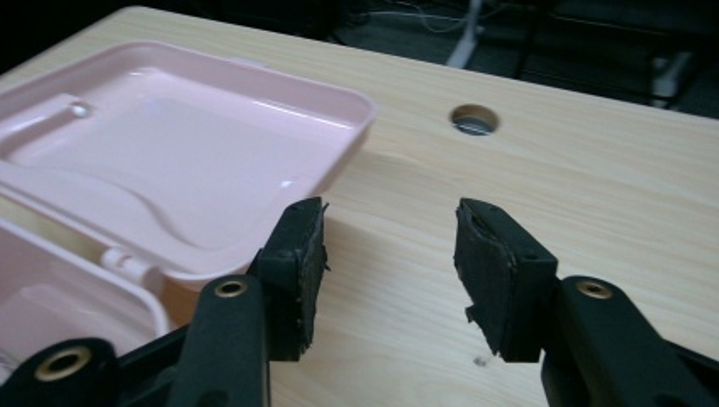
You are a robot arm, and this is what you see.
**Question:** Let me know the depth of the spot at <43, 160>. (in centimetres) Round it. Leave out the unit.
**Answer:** 22

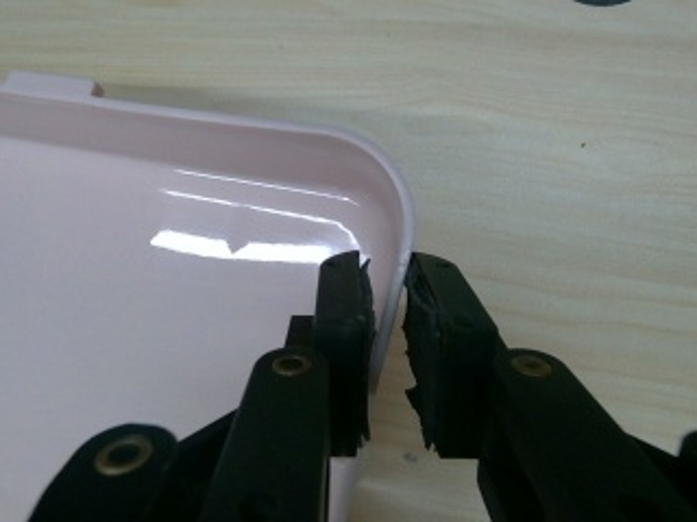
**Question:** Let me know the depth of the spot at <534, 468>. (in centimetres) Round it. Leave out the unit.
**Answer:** 5

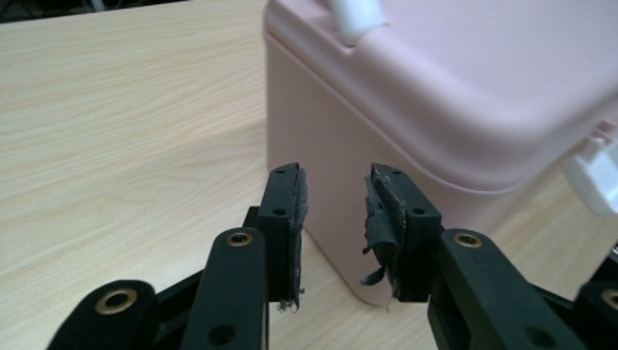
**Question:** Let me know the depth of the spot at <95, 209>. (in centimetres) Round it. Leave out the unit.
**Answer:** 23

